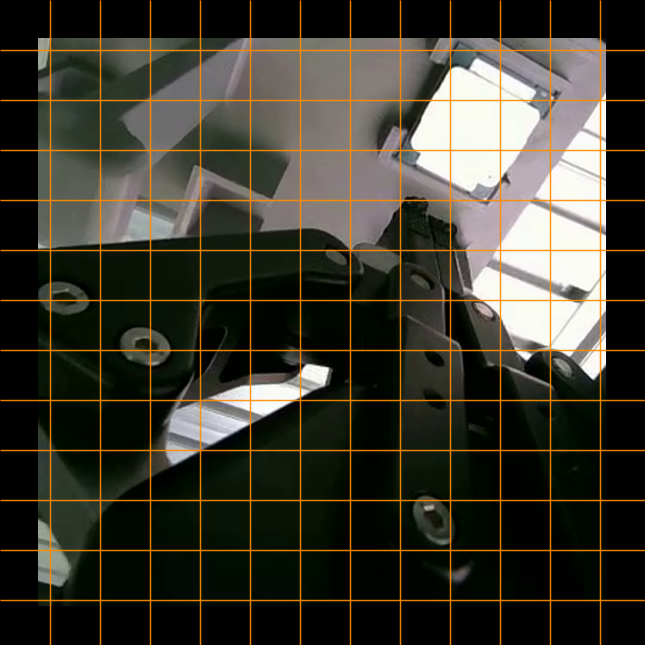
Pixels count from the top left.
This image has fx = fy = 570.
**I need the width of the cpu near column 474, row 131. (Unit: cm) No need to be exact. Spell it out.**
Four centimetres

